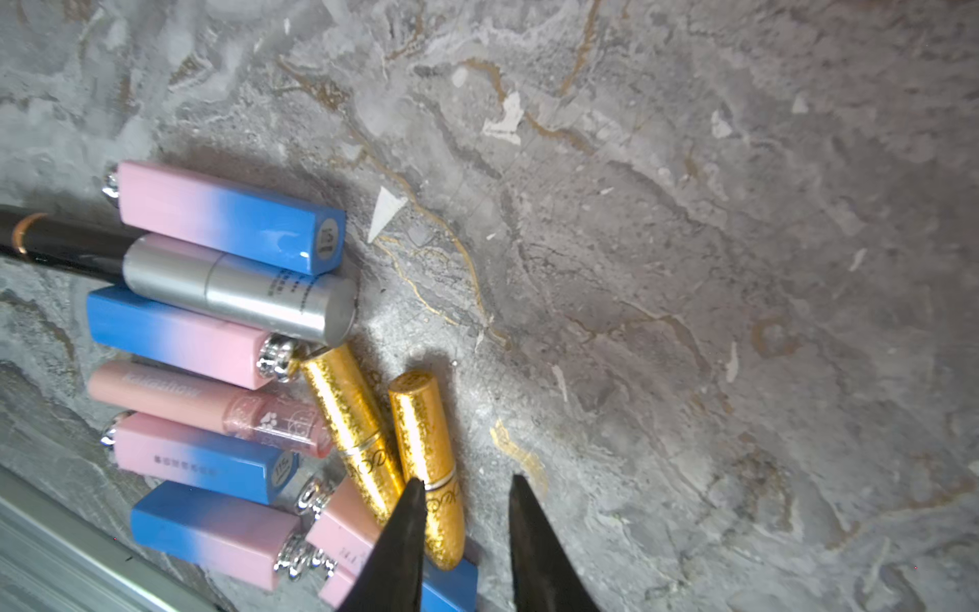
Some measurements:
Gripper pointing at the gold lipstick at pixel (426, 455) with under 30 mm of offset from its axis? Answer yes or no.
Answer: Yes
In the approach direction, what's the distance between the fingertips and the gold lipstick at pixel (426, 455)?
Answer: 2.1 cm
